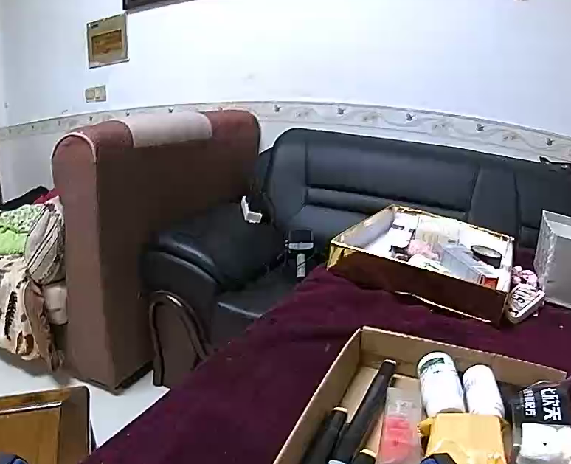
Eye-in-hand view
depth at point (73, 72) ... 8ft
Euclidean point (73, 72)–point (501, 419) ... 9ft
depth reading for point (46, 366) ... 5ft
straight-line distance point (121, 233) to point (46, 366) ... 2ft
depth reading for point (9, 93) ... 8ft
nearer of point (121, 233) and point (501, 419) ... point (501, 419)
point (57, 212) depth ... 4ft
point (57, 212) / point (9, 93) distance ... 6ft
